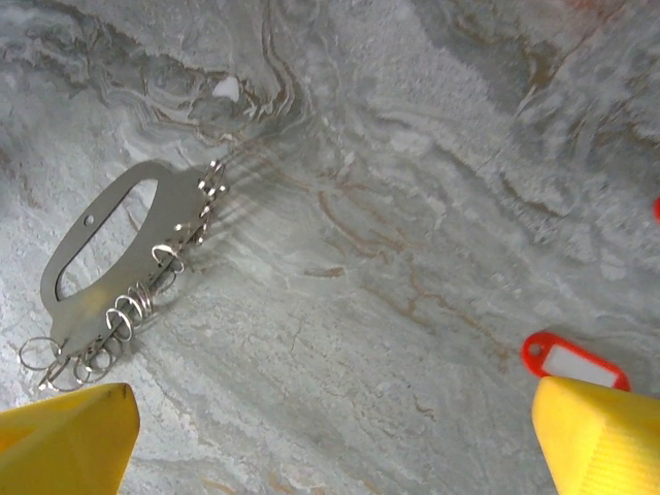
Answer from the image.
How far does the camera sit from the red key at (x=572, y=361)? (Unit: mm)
It's 194 millimeters away.
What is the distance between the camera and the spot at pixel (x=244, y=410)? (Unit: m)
Roughly 0.225 meters from the viewpoint.
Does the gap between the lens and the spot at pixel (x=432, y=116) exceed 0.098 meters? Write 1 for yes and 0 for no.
1
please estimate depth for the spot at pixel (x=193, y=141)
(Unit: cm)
Looks like 27.4 centimeters.
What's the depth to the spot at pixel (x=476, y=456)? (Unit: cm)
Approximately 19.5 centimeters.
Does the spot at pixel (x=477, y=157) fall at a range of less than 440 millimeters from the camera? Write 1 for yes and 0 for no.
1
